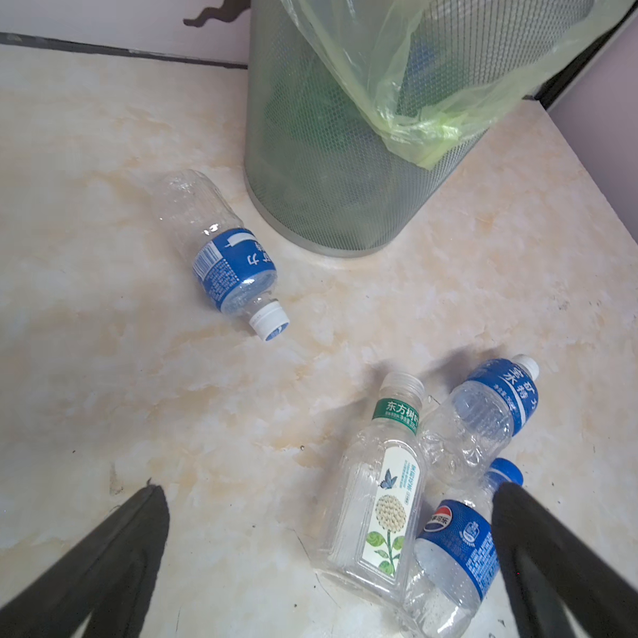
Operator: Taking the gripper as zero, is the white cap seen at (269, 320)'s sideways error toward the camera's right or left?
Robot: left
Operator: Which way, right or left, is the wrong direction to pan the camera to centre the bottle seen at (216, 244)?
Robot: right
